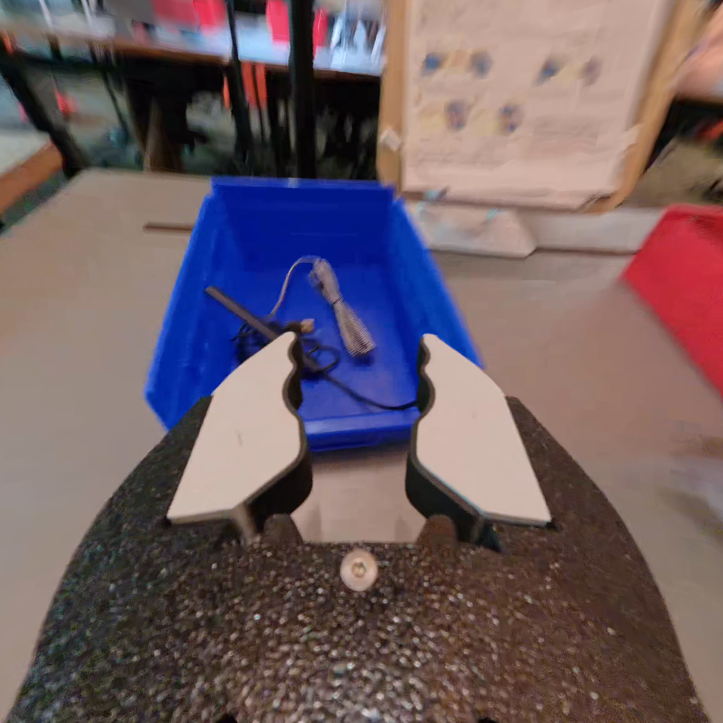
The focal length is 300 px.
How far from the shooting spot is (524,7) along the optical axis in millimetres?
313

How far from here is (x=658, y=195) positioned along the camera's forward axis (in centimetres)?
256.8

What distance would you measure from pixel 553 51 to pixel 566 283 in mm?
272

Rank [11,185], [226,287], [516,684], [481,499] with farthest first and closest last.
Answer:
[11,185], [226,287], [481,499], [516,684]

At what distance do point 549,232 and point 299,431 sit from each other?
24.97 inches

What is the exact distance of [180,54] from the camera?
1.134 m

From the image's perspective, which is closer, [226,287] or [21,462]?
[21,462]

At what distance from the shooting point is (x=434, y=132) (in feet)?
1.128

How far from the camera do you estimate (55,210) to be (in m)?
0.445

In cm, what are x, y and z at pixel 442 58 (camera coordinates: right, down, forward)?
(8.5, -32.1, 32.1)

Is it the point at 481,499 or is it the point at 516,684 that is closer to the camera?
the point at 516,684

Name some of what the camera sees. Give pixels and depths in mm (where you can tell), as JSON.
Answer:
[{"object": "red bin", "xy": [688, 281], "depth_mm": 376}, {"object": "thin black cable", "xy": [352, 391]}, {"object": "bundled grey cable", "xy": [344, 317]}, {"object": "dark bar-shaped hub", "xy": [242, 309], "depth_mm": 274}, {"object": "blue bin", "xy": [352, 426], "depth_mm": 227}]

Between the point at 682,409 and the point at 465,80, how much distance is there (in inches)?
16.85

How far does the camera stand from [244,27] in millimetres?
1486

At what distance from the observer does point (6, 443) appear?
24.6 cm

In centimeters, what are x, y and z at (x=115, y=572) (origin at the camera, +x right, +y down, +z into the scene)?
(-4.2, 3.6, 5.2)

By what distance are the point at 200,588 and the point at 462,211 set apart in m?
0.619

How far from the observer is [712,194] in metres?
2.618
